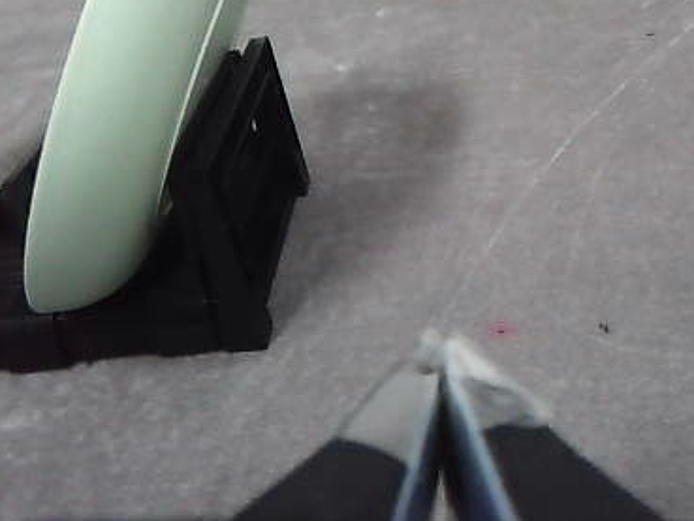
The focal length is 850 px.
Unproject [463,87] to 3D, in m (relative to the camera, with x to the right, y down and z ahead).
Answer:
(0.065, -0.097, 0.466)

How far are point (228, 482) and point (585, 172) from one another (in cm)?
20.4

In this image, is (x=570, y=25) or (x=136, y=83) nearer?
(x=136, y=83)

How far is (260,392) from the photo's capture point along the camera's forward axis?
312mm

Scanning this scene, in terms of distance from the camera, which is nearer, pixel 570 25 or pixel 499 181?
pixel 499 181

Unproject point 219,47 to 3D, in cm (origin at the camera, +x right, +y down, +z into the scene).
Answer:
(-4.5, -7.5, 30.0)

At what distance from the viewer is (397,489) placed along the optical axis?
0.087 metres

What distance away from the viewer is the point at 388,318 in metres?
0.328

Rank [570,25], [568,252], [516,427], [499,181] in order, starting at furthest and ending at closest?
[570,25]
[499,181]
[568,252]
[516,427]

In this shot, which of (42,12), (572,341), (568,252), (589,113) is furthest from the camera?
(42,12)

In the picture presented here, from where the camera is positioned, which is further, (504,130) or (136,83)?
(504,130)

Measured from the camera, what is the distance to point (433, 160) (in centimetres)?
41.1

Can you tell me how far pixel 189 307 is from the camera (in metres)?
0.325

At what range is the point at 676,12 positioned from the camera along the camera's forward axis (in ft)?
1.595

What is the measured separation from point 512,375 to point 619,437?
0.044 m

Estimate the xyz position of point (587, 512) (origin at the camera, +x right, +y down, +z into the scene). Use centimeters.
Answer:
(2.3, 2.4, 8.1)

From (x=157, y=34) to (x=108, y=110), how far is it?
2.5 centimetres

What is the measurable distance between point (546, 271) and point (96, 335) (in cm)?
17.4

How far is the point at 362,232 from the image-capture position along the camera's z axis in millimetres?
376

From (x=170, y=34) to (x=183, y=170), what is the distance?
0.050 metres

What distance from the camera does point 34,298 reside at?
0.291 meters

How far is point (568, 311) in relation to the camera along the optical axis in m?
0.307

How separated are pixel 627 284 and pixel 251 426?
145mm
